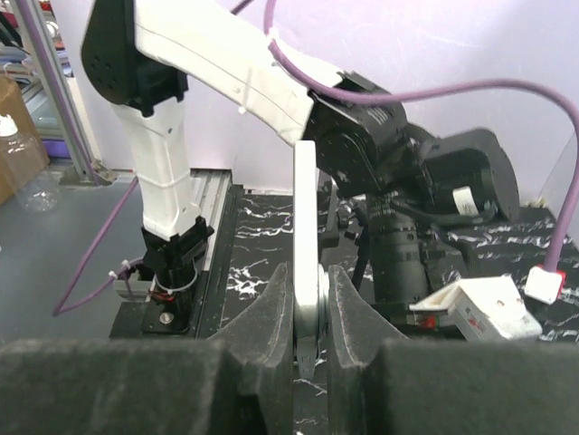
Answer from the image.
From the camera's viewpoint, the closer of point [198, 163] and point [183, 17] is point [183, 17].
From the lens, point [432, 301] is about 26.0 centimetres away.
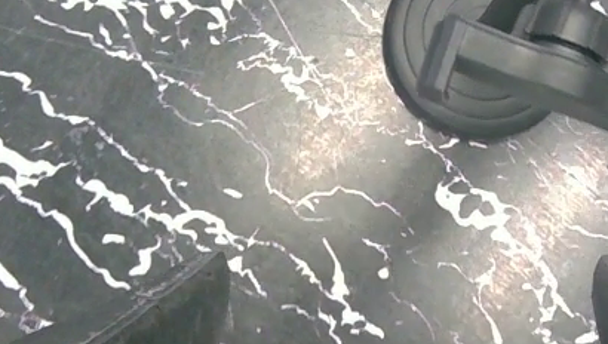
From the lens, point [196, 190] is about 37.3 centimetres away.
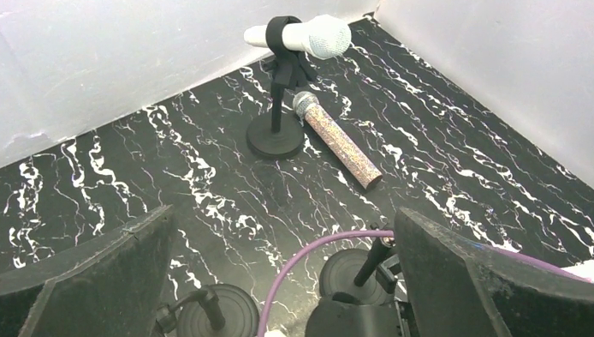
From the lens, point [30, 297] is about 6.5 centimetres away.
